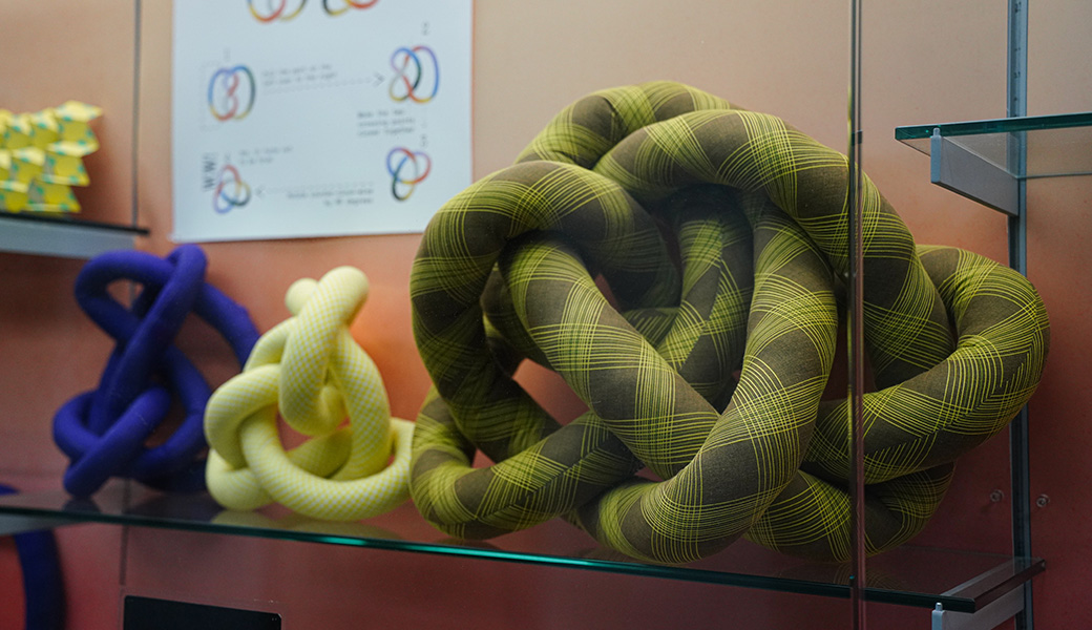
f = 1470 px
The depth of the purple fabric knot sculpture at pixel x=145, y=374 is 1.44 m.
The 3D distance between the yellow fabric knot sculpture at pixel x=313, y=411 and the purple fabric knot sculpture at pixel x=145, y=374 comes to 0.24 m.
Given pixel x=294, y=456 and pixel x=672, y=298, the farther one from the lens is pixel x=294, y=456.
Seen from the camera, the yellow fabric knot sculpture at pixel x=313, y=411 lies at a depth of 1.30 m.
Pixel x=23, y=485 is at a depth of 1.48 m.
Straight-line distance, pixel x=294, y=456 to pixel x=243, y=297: 0.19 m.
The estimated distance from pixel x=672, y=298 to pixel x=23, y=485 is 0.75 m.
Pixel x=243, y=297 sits 1.43 m from the camera.
